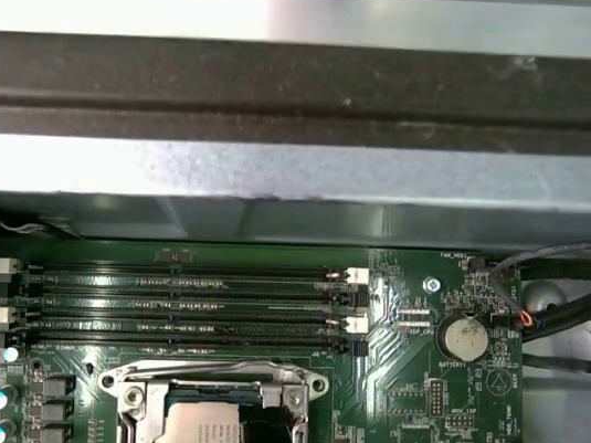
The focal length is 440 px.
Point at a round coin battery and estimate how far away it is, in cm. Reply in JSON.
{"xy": [461, 338], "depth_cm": 19.5}
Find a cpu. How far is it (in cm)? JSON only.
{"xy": [206, 438], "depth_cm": 18.6}
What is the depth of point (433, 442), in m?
0.198
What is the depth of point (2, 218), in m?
0.165
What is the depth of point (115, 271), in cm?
19.6
